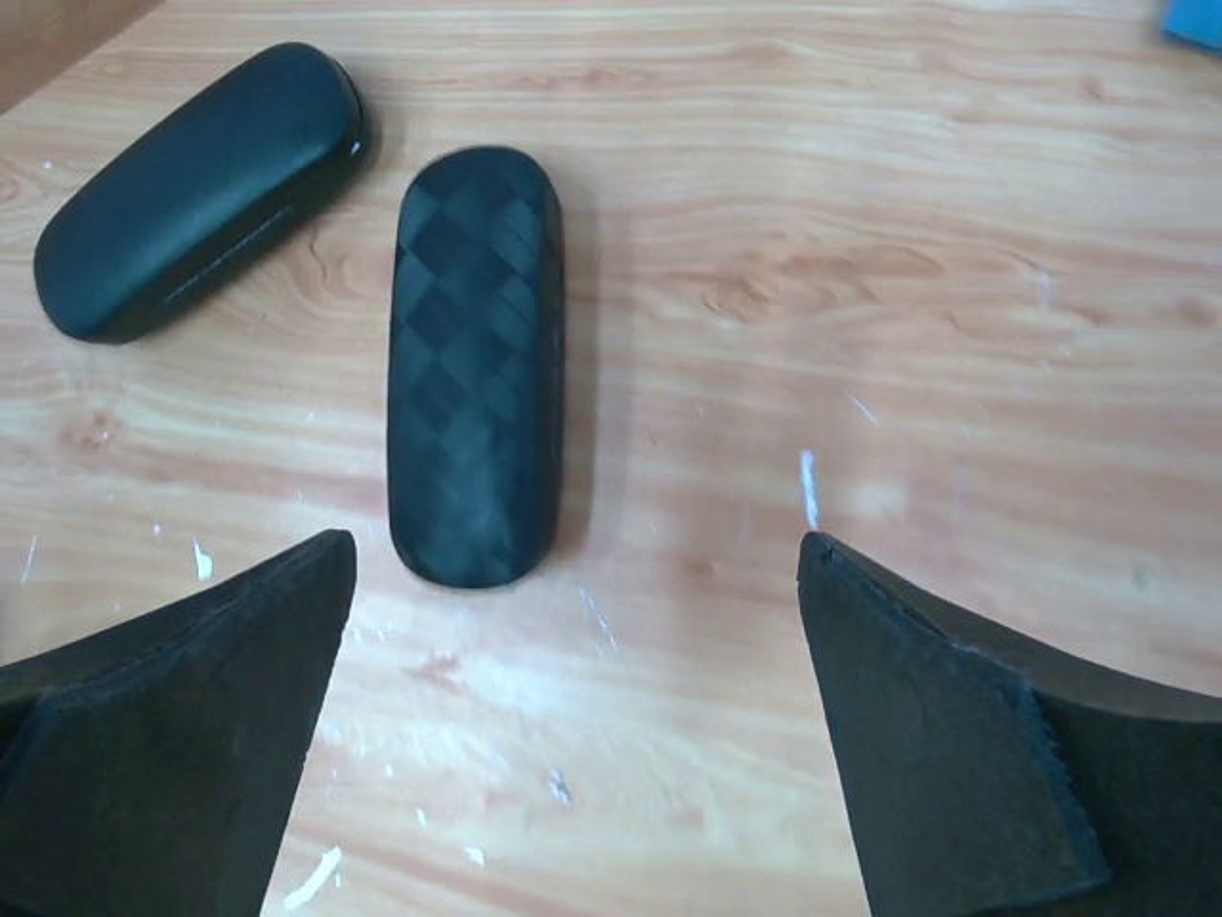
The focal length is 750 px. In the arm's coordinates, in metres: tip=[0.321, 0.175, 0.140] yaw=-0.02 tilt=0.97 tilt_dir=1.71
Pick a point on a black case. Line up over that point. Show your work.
Black case: pixel (214, 186)
Spot straight below the gripper: (663, 535)
Gap right in the picture ~ -0.170 m
Gap up in the picture ~ 0.133 m
Picture right, in the arm's axes = (cos(yaw), sin(yaw)) = (cos(-0.02), sin(-0.02)) = (1.000, -0.020)
Picture up, in the arm's axes = (-sin(yaw), cos(yaw)) = (0.020, 1.000)
Move = gap right * picture right + gap up * picture up = -0.170 * (1.000, -0.020) + 0.133 * (0.020, 1.000) = (-0.167, 0.136) m
Target = tip + move = (0.321, 0.175) + (-0.167, 0.136) = (0.154, 0.311) m
Length of the move = sqrt((-0.167)**2 + 0.136**2) = 0.215 m
Lined up already (within 0.02 m)? 0.215 >= 0.02, so no
